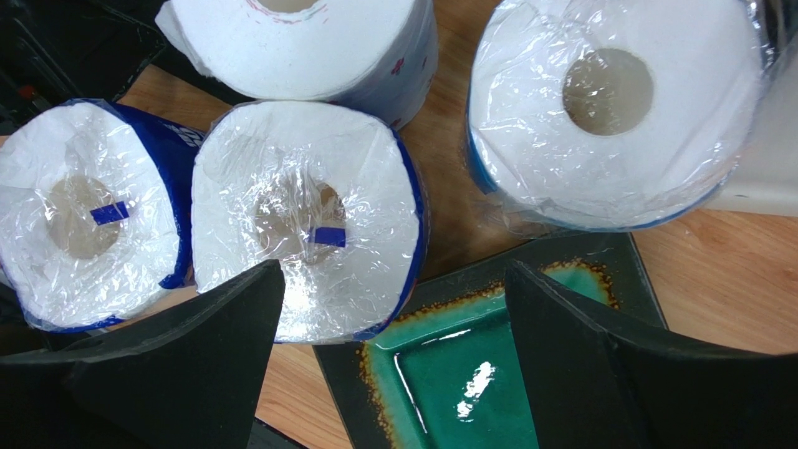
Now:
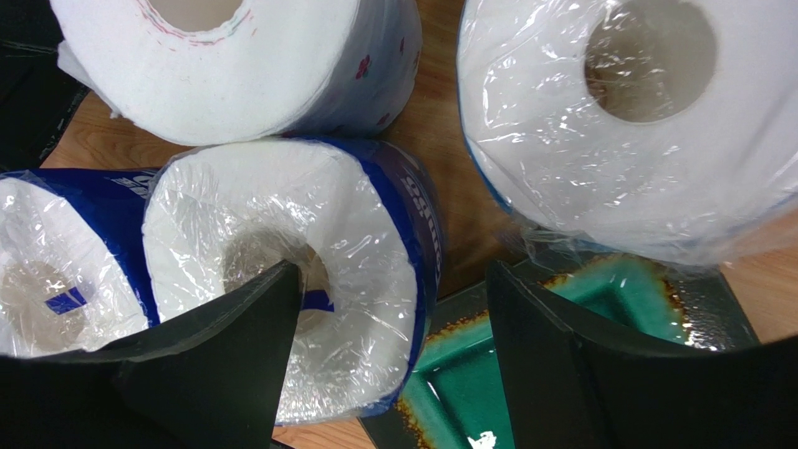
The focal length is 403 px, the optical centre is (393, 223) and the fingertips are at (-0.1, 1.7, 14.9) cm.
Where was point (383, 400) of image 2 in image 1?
[369, 329]
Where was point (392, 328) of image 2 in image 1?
[392, 266]
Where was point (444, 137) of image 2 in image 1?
[443, 148]
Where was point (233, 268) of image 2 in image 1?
[264, 201]
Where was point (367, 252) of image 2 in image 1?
[382, 201]
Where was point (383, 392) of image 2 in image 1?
[375, 320]
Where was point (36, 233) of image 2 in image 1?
[98, 152]
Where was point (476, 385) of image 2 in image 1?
[438, 369]
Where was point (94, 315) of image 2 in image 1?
[132, 229]
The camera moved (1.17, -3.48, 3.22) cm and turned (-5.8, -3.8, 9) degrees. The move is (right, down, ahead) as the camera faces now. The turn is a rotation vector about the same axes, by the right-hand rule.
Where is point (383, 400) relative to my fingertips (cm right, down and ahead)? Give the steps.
In image 1: (369, 329)
Lens distortion: small
Corrected for the turn = (369, 329) rotated by (5.8, 3.8, -9) degrees = (409, 287)
Shift in y = 287 − 400 = -113 px
Pixels from centre = 287 − 223 = 64 px
Depth = (focal length × move down − pixels from centre × move ahead) / shift = (403 × (-3.48) − 64 × 3.22) / (-113) = (-1402.44 − 206.08) / (-113) = -1608.52 / (-113) = 14.2 cm
Right of the camera = (x − centre x) × depth / focal length = (383 − 393) × 14.2 / 403 = -0.4 cm
Down from the camera = (y − centre y) × depth / focal length = (400 − 223) × 14.2 / 403 = 6.2 cm
Offset = (right, down, depth) − fingertips = (-0.4, 6.2, 14.2) − (-0.1, 1.7, 14.9) = (-0.3, 4.5, -0.7) cm
Would the fingertips close on that exact spot? no
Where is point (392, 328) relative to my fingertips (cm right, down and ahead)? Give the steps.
In image 1: (392, 266)
Lens distortion: small
Corrected for the turn = (392, 266) rotated by (5.8, 3.8, -9) degrees = (422, 223)
Shift in y = 223 − 328 = -105 px
Pixels from centre = 223 − 223 = 0 px
Depth = (focal length × move down − pixels from centre × move ahead) / shift = (403 × (-3.48) − 0 × 3.22) / (-105) = (-1402.44 − 0) / (-105) = -1402.44 / (-105) = 13.4 cm
Right of the camera = (x − centre x) × depth / focal length = (392 − 393) × 13.4 / 403 = 0.0 cm
Down from the camera = (y − centre y) × depth / focal length = (328 − 223) × 13.4 / 403 = 3.5 cm
Offset = (right, down, depth) − fingertips = (0.0, 3.5, 13.4) − (-0.1, 1.7, 14.9) = (0.1, 1.8, -1.5) cm
Would the fingertips close on that exact spot? yes
